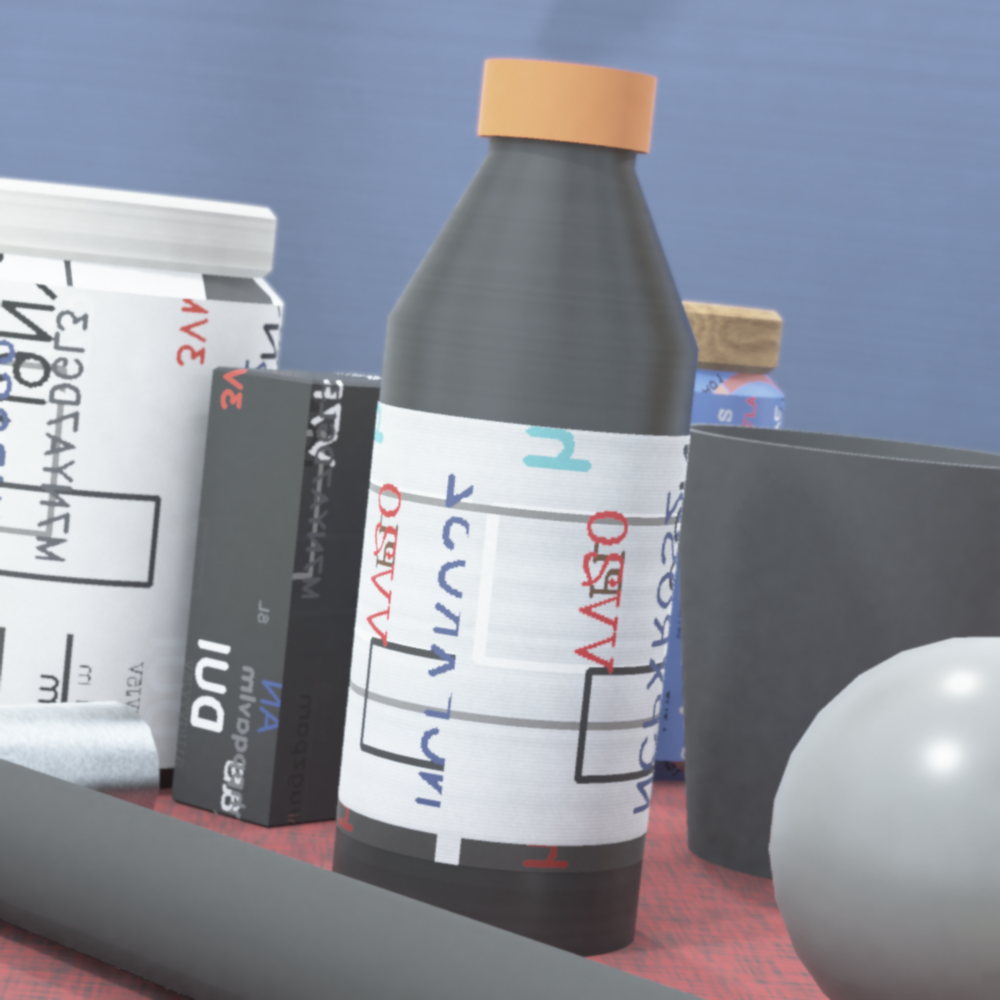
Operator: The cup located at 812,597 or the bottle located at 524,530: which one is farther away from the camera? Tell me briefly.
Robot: The cup, it's more distant.
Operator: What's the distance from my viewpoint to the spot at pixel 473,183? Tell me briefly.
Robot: Roughly 50.4 cm.
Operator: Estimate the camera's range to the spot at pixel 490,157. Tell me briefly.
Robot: Estimated at 50.3 cm.
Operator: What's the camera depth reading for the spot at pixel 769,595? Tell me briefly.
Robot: Around 57.1 cm.
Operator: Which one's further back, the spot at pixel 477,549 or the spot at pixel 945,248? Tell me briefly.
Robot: That would be the spot at pixel 945,248.
